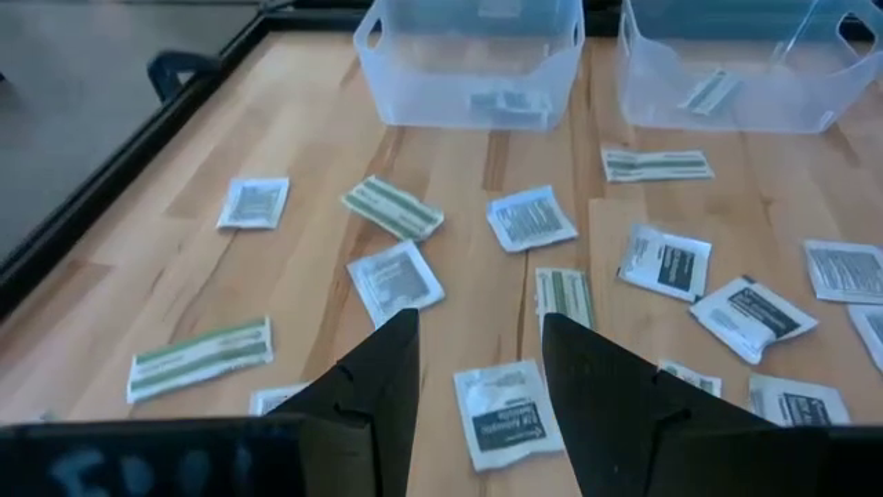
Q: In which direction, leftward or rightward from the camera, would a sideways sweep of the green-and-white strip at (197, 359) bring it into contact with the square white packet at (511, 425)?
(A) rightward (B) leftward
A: A
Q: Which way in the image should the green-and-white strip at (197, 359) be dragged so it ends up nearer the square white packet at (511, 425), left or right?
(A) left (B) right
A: B
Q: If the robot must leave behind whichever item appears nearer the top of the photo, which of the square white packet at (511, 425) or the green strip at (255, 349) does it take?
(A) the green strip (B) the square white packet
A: B
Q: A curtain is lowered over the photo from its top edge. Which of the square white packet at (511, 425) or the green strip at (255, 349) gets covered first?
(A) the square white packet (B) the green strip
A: B
